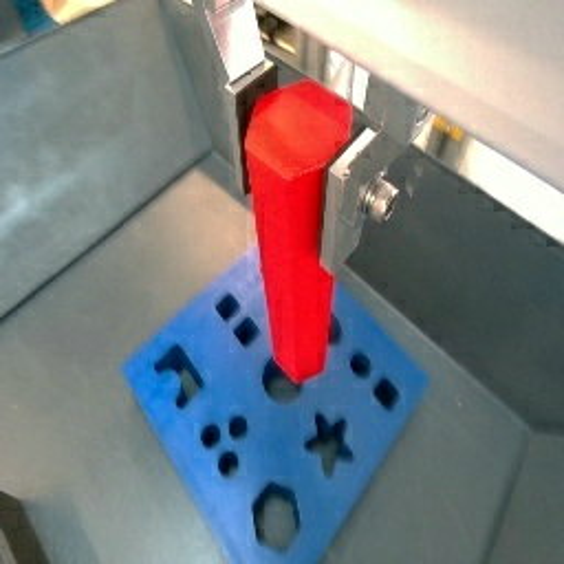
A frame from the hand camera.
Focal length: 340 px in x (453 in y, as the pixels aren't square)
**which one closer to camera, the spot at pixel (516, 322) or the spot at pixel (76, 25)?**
The spot at pixel (516, 322)

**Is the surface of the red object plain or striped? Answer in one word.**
Plain

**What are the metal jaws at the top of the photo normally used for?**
Gripping and holding objects

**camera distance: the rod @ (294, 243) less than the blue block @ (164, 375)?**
Yep

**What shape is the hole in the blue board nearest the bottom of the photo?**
A hexagon

